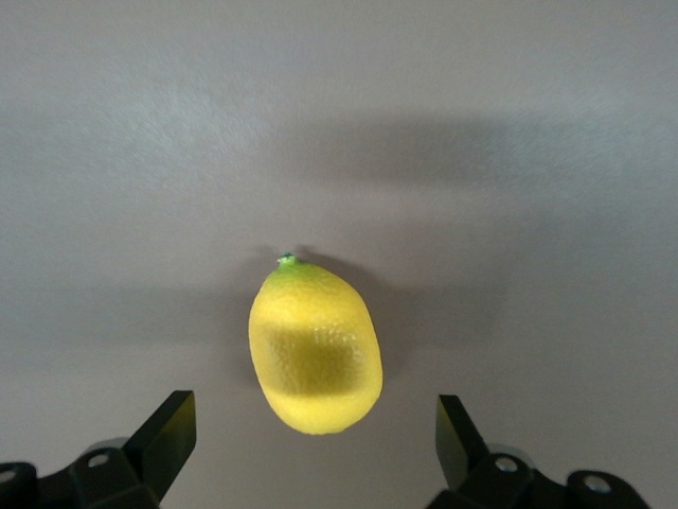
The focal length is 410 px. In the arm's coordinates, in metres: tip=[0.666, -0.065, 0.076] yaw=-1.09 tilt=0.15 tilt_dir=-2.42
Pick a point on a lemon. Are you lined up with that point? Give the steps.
Lemon: at (315, 348)
Spot straight below the gripper: (317, 386)
Gap right in the picture ≈ -0.001 m
Gap up in the picture ≈ 0.016 m
Picture right, in the arm's axes = (cos(yaw), sin(yaw)) = (cos(-1.09), sin(-1.09)) = (0.462, -0.887)
Picture up, in the arm's axes = (-sin(yaw), cos(yaw)) = (0.887, 0.462)
Move = gap right × picture right + gap up × picture up = -0.001 × (0.462, -0.887) + 0.016 × (0.887, 0.462) = (0.014, 0.008) m
New position = tip + move = (0.666, -0.065) + (0.014, 0.008) = (0.680, -0.057) m
Length of the move = √(0.014² + 0.008²) = 0.016 m
Lined up (within 0.02 m)? 0.016 < 0.02, so yes
